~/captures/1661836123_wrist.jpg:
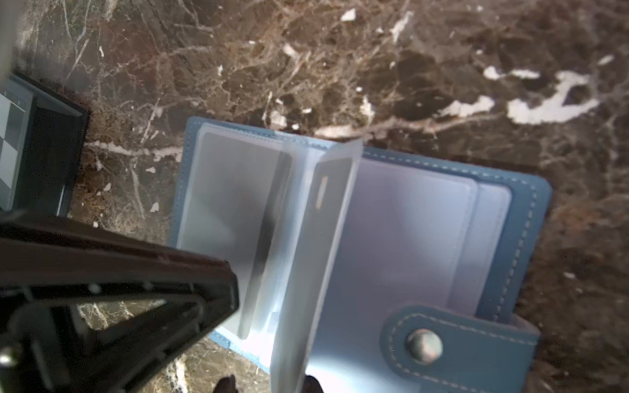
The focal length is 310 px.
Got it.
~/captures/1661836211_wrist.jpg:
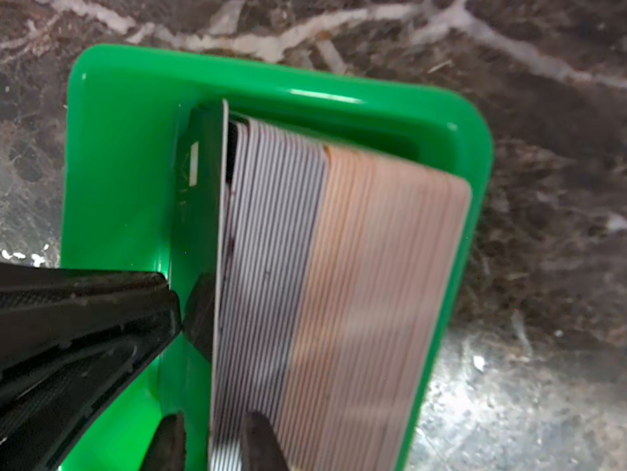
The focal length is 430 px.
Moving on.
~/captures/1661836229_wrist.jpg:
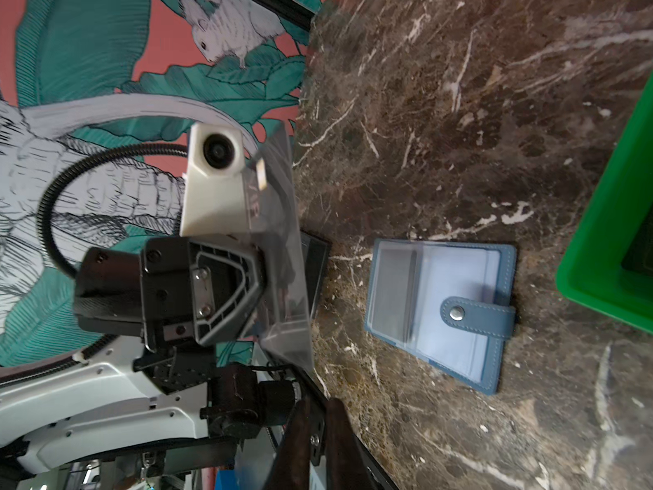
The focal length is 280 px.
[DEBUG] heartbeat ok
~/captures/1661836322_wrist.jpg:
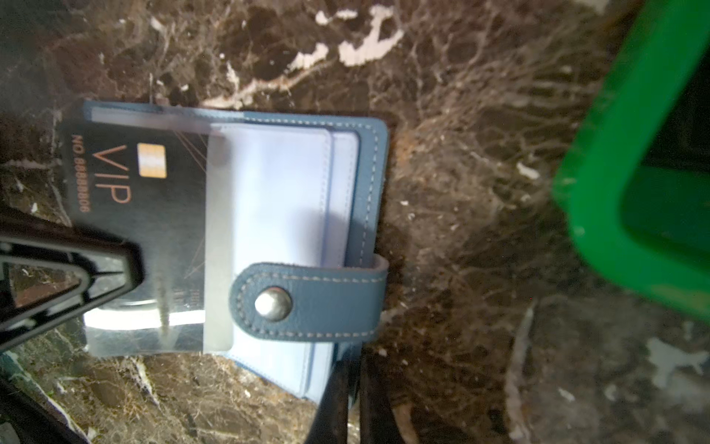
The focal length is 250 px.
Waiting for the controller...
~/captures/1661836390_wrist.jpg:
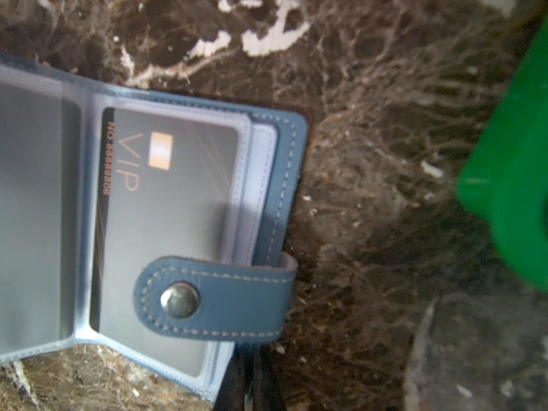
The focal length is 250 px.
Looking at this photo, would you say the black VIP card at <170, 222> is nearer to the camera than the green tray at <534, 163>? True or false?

False.

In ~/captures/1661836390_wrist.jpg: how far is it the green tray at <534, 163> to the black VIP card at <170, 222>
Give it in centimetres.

8.6

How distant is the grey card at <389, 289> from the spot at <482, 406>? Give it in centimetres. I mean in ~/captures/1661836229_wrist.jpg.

12.4

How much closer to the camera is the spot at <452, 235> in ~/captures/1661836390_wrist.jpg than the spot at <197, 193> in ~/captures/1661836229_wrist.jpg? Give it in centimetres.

10.9

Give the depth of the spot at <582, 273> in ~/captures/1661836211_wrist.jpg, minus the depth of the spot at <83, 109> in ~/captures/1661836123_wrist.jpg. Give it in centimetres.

-10.1

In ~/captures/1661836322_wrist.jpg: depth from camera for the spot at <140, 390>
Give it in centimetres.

15.4

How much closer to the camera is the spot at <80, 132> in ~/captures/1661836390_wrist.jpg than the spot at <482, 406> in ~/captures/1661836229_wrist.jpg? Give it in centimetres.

12.3

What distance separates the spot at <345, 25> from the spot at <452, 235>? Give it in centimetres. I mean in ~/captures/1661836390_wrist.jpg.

6.5

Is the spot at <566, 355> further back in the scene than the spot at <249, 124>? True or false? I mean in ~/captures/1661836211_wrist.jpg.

True.

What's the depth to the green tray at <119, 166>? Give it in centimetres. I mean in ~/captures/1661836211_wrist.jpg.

11.3

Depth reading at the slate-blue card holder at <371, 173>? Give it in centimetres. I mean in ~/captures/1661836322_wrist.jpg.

8.0

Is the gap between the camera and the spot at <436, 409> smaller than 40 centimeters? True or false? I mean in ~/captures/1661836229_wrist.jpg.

True.

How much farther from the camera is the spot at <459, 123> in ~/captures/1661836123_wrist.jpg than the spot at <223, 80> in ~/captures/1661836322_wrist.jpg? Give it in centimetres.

2.2

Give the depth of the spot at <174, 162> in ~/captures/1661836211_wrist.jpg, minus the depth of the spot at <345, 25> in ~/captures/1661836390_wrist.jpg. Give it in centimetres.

5.1

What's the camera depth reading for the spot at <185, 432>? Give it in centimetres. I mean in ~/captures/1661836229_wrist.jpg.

34.7

